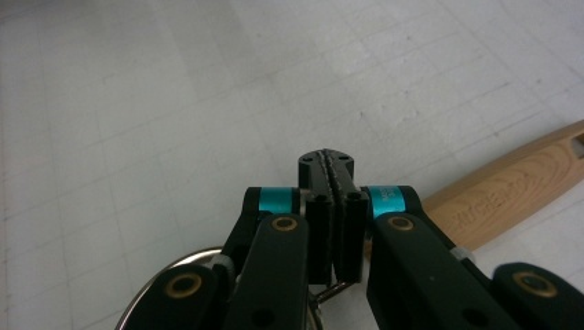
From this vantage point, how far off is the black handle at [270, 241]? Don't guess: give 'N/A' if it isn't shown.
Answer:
N/A
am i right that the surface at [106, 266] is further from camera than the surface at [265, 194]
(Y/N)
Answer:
Y
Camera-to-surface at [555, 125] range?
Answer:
5.3 inches
